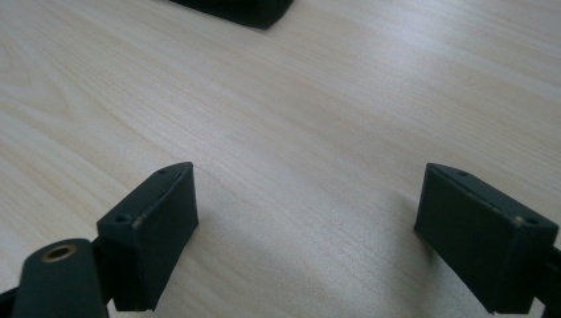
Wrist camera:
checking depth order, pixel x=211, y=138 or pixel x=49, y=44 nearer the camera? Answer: Pixel x=211, y=138
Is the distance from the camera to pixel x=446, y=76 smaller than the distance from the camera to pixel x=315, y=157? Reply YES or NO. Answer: NO
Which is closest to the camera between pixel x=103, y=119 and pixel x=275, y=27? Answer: Pixel x=103, y=119
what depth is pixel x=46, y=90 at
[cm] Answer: 13.5 cm
